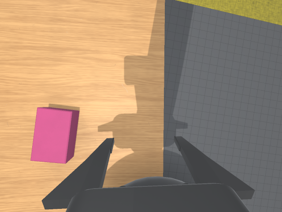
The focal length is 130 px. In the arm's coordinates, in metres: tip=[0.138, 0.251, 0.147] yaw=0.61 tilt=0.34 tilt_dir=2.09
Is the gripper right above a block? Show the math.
Block: pixel (54, 135)
Spot straight below the gripper: (139, 128)
Offset right in the picture: about -0.113 m
Offset up in the picture: about -0.001 m
Picture right, in the arm's axes = (cos(yaw), sin(yaw)) = (cos(0.61), sin(0.61)) = (0.820, 0.573)
Picture up, in the arm's axes = (-sin(yaw), cos(yaw)) = (-0.573, 0.820)
Move = offset right * picture right + offset up * picture up = -0.113 * (0.820, 0.573) + (-0.001) * (-0.573, 0.820) = (-0.092, -0.066) m
Target = tip + move = (0.138, 0.251) + (-0.092, -0.066) = (0.046, 0.185) m
Distance to move = sqrt((-0.092)^2 + (-0.066)^2) = 0.113 m
Lined up (within 0.02 m)? 0.113 >= 0.02, so no
